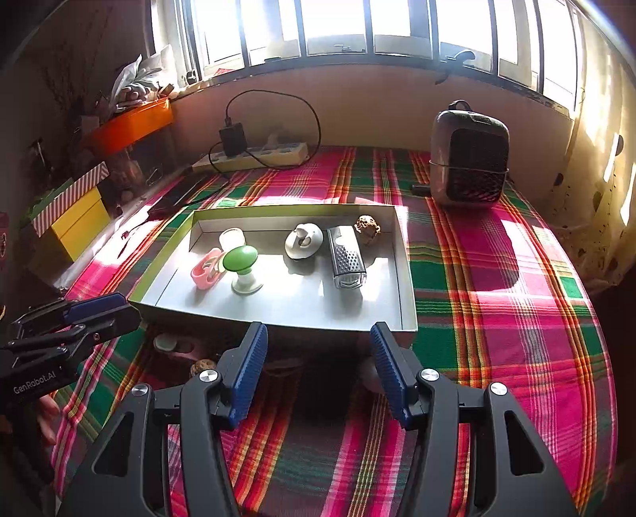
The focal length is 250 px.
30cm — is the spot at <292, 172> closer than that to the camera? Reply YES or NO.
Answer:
NO.
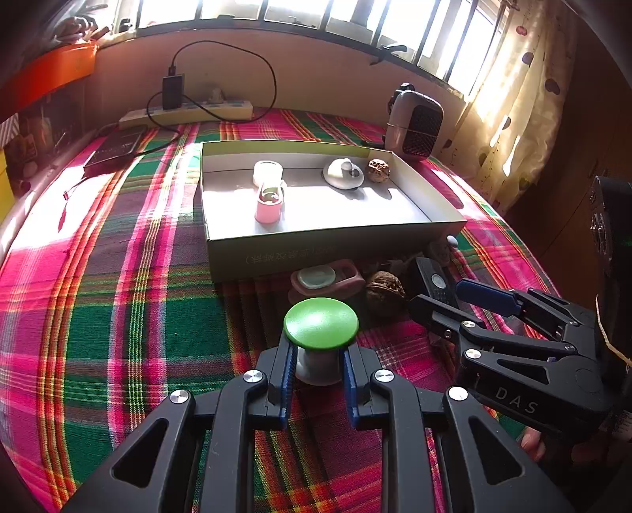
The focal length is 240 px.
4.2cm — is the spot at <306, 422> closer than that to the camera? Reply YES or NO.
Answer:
NO.
